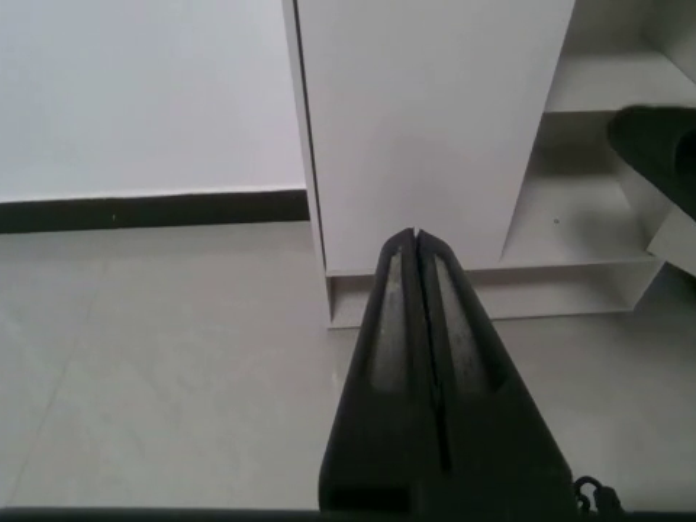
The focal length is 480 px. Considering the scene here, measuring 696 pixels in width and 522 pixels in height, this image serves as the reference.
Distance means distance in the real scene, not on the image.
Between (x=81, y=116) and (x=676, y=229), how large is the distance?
786mm

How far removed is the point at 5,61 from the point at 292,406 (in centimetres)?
56.8

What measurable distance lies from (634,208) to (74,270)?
83.0 centimetres

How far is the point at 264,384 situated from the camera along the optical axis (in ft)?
2.057

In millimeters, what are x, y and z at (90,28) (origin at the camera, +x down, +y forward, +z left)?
(-284, 591, 314)

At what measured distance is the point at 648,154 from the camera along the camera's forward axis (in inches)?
13.10

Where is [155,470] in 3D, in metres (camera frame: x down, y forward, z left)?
(0.247, 0.560, 0.226)

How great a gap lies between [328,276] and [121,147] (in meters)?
0.375

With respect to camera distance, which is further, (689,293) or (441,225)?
(689,293)

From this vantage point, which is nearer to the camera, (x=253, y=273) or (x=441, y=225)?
(x=441, y=225)

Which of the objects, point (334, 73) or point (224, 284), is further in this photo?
point (224, 284)

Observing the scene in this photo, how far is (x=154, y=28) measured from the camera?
0.594 metres

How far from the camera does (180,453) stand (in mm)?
573

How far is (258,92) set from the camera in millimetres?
650

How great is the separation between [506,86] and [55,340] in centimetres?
66.8

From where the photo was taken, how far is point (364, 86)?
40.4 cm

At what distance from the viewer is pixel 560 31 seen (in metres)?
0.376

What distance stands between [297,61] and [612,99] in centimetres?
34.0

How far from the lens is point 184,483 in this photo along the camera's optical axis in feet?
1.799

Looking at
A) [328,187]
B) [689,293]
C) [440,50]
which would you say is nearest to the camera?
[440,50]

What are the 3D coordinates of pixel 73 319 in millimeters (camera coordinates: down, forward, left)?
(85, 698, 397)

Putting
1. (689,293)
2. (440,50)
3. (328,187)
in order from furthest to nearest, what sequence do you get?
(689,293) → (328,187) → (440,50)

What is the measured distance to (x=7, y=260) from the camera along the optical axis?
2.509 feet
